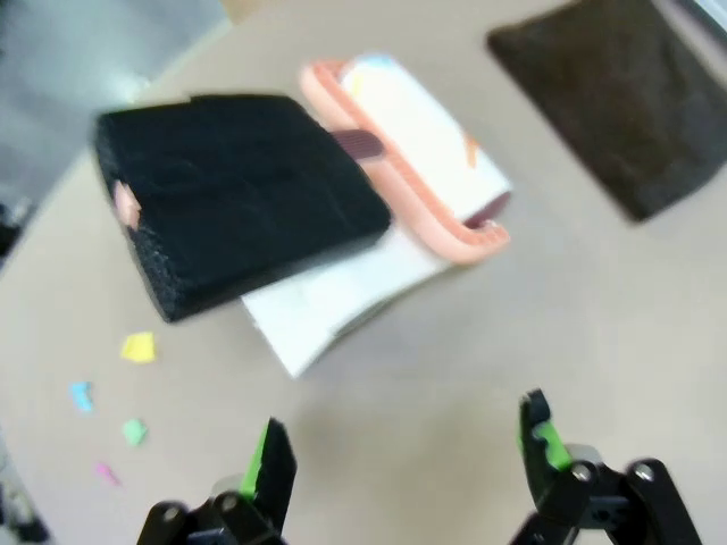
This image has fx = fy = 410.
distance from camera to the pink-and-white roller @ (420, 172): 18 centimetres
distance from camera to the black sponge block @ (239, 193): 12 centimetres
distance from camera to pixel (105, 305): 27 centimetres
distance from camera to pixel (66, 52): 89 centimetres
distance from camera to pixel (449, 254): 18 centimetres
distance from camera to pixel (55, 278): 28 centimetres
